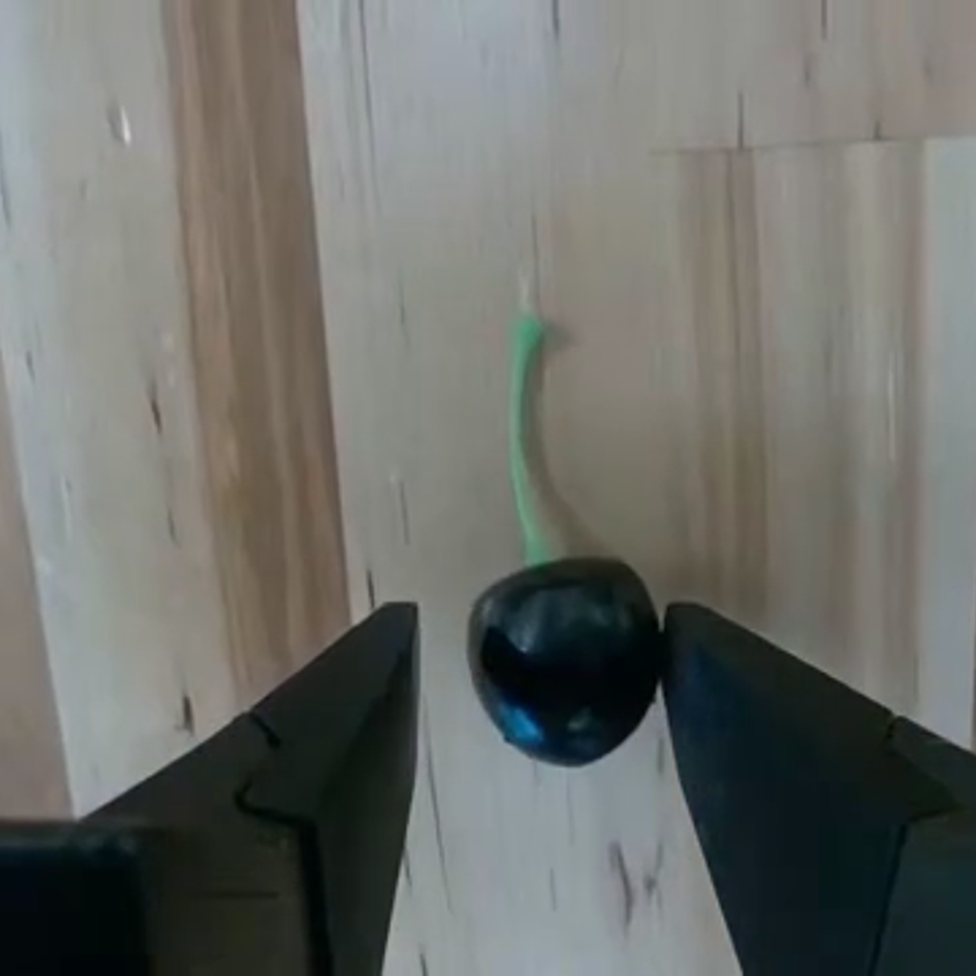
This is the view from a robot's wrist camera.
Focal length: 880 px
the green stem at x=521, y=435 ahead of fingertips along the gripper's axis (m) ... 0.017
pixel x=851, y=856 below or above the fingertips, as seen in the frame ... below
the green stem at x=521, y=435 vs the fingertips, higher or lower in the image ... higher
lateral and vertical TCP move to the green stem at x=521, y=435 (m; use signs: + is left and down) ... [0.004, -0.023]
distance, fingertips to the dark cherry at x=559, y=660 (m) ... 0.006
